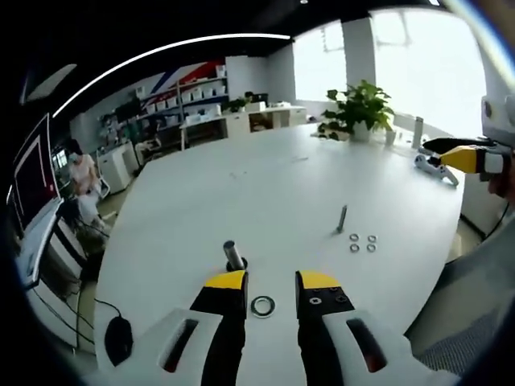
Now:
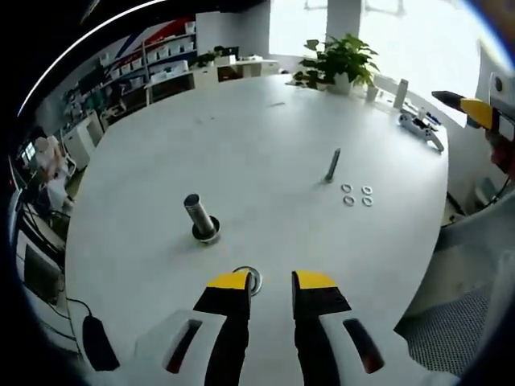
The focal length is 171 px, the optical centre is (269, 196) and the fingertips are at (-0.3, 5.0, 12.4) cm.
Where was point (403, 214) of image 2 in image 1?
[405, 257]
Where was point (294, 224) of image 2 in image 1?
[306, 266]
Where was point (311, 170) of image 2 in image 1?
[326, 221]
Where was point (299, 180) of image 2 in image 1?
[315, 231]
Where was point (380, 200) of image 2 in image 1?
[384, 246]
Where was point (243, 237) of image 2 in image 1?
[265, 274]
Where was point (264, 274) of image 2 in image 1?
[278, 302]
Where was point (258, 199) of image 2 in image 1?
[280, 245]
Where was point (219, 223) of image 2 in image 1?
[247, 263]
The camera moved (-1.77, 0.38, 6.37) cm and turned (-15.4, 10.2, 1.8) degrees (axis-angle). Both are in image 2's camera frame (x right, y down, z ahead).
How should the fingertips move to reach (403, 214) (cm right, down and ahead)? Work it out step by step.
In image 1: (405, 257)
Lens distortion: too large to triangulate
Estimated depth ≈ 22.5 cm
Right of the camera ≈ 23.0 cm
Down from the camera ≈ 3.0 cm
From the fingertips = (right, down, depth) − fingertips = (23.0, 3.0, 22.5) − (-0.3, 5.0, 12.4) = (23.3, -2.0, 10.1) cm
If I closed now, would that point be between the fingertips? no
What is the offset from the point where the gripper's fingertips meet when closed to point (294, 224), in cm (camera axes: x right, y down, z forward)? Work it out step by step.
In image 1: (306, 266)
Lens distortion: too large to triangulate
Estimated depth ≈ 21.4 cm
Right of the camera = (x − centre x) × depth / focal length = (294 − 269) × 21.4 / 171 = 3.1 cm
Down from the camera = (y − centre y) × depth / focal length = (224 − 196) × 21.4 / 171 = 3.5 cm
From the fingertips = (right, down, depth) − fingertips = (3.1, 3.5, 21.4) − (-0.3, 5.0, 12.4) = (3.4, -1.5, 9.0) cm
If I closed now, would that point be between the fingertips? no
